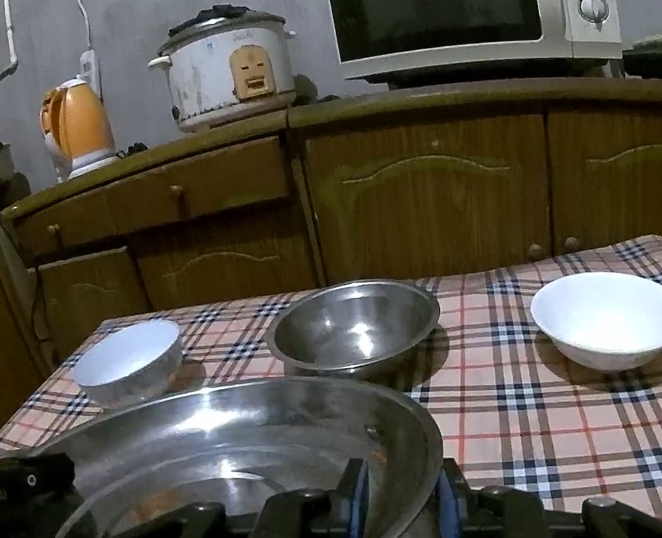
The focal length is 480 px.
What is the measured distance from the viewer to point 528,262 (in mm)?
702

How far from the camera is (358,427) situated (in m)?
0.190

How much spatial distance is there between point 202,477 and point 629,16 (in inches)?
49.51

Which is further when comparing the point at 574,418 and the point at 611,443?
the point at 574,418

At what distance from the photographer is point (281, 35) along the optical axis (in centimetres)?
94.8

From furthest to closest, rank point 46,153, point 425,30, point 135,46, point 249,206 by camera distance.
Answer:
point 46,153, point 135,46, point 249,206, point 425,30

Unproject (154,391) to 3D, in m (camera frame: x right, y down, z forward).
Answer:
(-0.177, 0.113, 0.445)

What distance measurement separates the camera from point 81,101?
978 millimetres

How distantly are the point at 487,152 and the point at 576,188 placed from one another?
143mm

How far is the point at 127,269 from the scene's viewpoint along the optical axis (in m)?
0.913

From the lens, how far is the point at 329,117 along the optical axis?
27.91 inches

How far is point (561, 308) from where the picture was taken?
43.2 cm

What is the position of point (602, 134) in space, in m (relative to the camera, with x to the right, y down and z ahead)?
(0.380, -0.212, 0.605)

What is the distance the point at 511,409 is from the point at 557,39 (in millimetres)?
586

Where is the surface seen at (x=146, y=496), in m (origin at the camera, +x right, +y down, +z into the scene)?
(-0.087, 0.098, 0.192)

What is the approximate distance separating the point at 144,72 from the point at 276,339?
115.3cm

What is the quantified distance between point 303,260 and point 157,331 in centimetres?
34.8

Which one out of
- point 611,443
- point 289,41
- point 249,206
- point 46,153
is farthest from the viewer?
point 46,153

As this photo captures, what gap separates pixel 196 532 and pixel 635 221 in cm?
75.0

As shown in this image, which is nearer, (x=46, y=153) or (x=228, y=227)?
(x=228, y=227)

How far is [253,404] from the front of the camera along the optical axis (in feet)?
0.725

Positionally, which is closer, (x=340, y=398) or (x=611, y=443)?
(x=340, y=398)

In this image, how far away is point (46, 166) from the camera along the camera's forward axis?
4.836 feet
